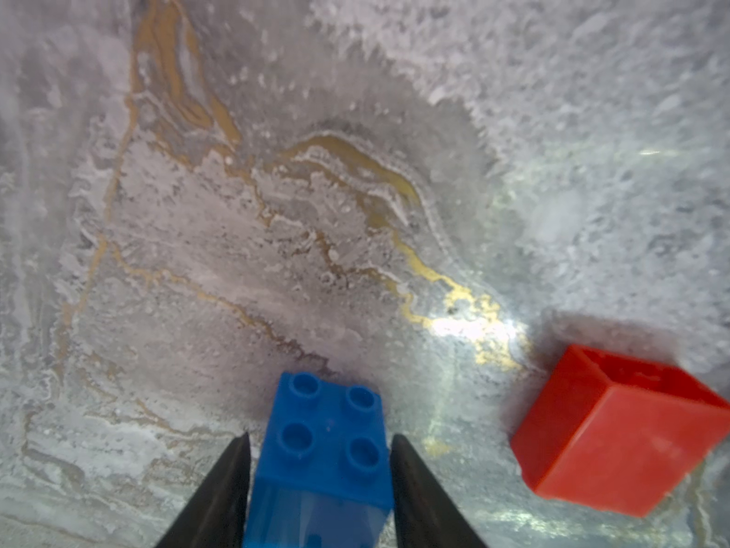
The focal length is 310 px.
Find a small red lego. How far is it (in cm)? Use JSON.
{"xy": [622, 424], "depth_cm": 7.6}
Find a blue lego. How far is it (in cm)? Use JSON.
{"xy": [321, 502], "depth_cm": 7.0}
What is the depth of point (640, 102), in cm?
6.3
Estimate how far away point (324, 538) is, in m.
0.074
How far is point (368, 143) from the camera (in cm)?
7.0
